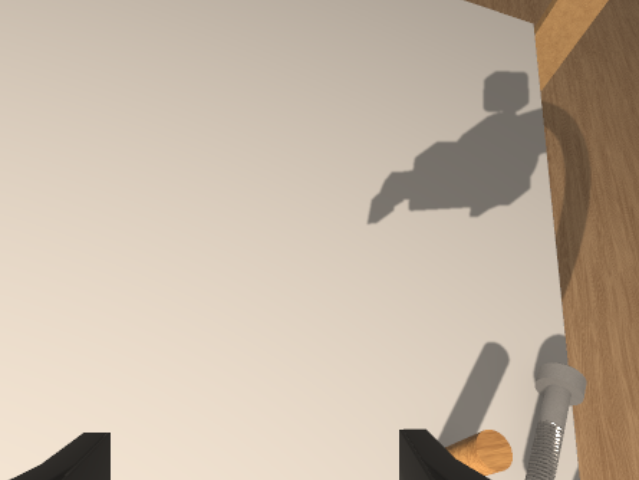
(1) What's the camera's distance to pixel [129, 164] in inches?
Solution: 18
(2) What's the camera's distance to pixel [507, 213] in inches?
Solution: 22
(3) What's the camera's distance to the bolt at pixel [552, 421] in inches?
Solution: 15
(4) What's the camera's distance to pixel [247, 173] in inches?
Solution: 19
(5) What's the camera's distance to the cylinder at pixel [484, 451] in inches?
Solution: 12
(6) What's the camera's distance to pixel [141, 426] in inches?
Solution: 13
